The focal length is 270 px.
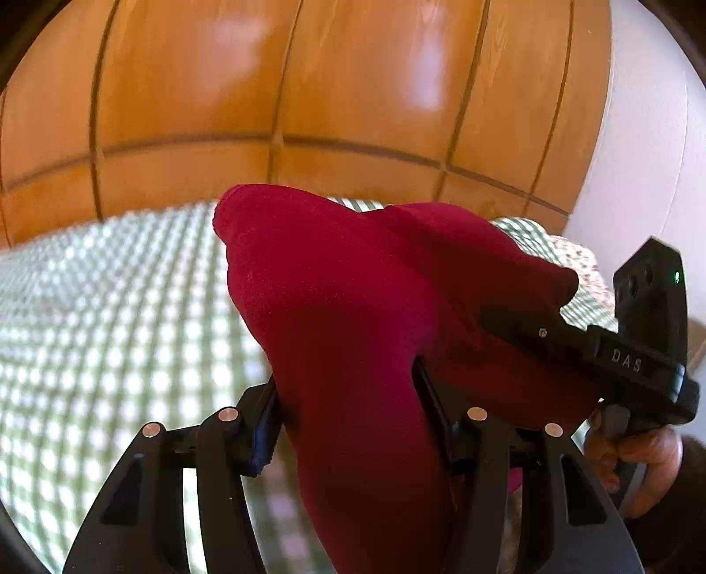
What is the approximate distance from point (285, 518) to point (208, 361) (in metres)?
0.15

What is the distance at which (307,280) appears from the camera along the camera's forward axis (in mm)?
103

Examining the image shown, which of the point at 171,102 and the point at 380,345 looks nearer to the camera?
the point at 380,345

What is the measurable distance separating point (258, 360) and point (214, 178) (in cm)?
39.7

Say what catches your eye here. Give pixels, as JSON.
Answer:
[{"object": "bed", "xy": [110, 318]}]

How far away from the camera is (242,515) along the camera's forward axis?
4.1 cm

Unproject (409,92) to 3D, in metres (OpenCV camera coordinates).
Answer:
(0.116, -0.415, 0.433)

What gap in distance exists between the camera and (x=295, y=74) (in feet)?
1.18

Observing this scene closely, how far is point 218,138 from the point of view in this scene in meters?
0.39

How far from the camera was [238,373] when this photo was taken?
0.21m

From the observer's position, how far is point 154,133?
0.33 meters

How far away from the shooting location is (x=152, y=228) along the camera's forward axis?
1.200 feet

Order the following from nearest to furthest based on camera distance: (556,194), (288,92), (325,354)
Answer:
(325,354) → (288,92) → (556,194)

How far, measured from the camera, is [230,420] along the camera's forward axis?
7.1 cm

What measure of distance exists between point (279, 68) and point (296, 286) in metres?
0.47

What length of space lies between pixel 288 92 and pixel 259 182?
7.44 inches

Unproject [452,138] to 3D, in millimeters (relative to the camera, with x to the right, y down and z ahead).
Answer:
(235, -368, 531)

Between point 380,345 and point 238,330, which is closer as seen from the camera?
point 380,345
